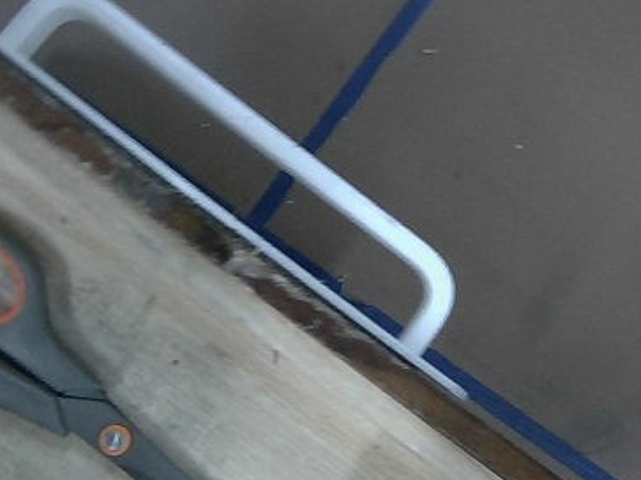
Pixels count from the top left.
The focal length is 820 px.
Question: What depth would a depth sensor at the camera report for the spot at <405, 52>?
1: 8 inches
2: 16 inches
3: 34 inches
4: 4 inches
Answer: 2

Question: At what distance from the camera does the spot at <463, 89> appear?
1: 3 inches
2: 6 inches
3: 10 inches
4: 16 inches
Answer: 4

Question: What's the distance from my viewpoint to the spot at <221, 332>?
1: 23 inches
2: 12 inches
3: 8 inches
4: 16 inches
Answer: 2

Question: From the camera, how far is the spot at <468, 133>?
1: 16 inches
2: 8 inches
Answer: 1

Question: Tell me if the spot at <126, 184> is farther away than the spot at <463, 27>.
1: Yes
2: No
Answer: 2

